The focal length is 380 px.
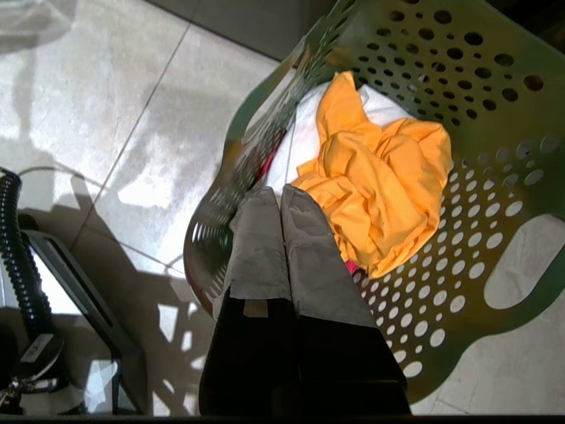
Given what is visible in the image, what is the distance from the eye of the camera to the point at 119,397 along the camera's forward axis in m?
0.394

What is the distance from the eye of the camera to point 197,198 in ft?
2.022

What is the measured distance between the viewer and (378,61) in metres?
0.509

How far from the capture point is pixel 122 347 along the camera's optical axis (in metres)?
0.403

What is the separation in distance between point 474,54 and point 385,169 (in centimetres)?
15.1

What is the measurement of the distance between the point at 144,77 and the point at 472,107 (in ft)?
1.602

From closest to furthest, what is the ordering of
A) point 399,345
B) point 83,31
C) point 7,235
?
point 7,235 < point 399,345 < point 83,31

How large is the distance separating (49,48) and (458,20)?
59.6 centimetres

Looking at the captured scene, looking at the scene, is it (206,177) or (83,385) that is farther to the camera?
(206,177)

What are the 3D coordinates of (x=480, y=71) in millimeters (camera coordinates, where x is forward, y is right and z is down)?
(450, 222, -159)

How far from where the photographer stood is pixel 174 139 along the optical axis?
2.016 feet

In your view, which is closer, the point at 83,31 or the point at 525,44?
the point at 525,44

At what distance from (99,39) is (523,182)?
2.093 ft

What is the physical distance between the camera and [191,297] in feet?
1.986

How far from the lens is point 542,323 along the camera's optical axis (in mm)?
720

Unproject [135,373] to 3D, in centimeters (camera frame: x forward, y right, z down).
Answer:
(46.3, -18.8, 20.4)

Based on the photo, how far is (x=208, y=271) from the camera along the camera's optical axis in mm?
357

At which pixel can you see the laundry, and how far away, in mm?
(375,177), 457 mm
